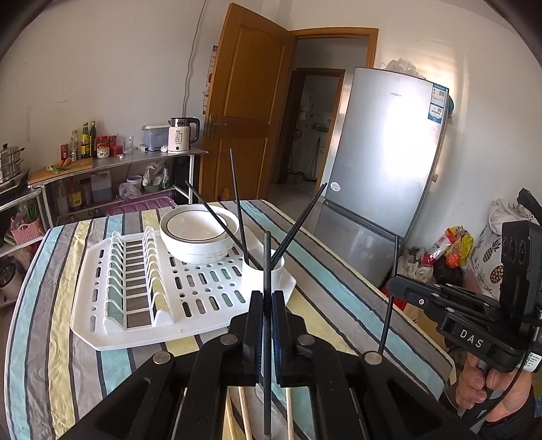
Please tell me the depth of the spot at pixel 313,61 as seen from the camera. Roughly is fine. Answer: 255 cm
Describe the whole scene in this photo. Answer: A white rack with a bowl and a utensil holder sits on a table covered by a striped cloth in a kitchen-like room. Behind it are a counter with bottles and a kettle, an open wooden door and a silver fridge. Black gripper fingers reach in from the bottom, and a hand holds another black device on the right.
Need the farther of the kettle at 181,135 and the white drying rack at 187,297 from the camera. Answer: the kettle
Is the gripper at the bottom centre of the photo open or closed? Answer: Mostly closed, around a thin black stick.
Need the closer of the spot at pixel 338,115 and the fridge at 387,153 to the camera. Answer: the fridge at 387,153
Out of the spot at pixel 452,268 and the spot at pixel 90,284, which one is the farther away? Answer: the spot at pixel 452,268
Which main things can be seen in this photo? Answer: A dish rack, a bowl, a utensil holder, black sticks, a striped cloth, a kettle, a fridge, a door and black grippers are in view.
